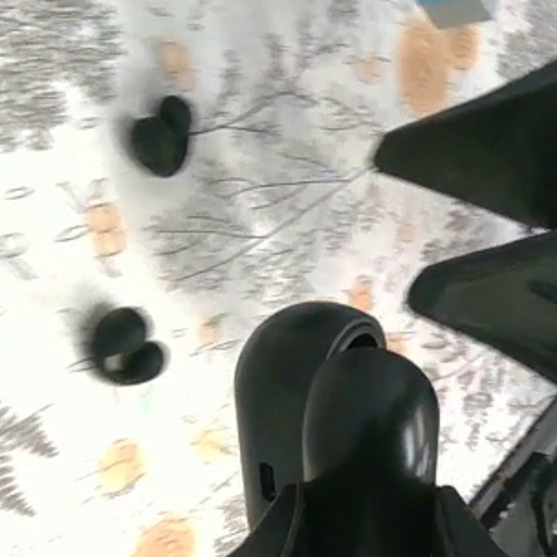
true width of the black earbud @ [129, 358] ... 20mm
the black earbud @ [129, 358] observed depth ... 256mm
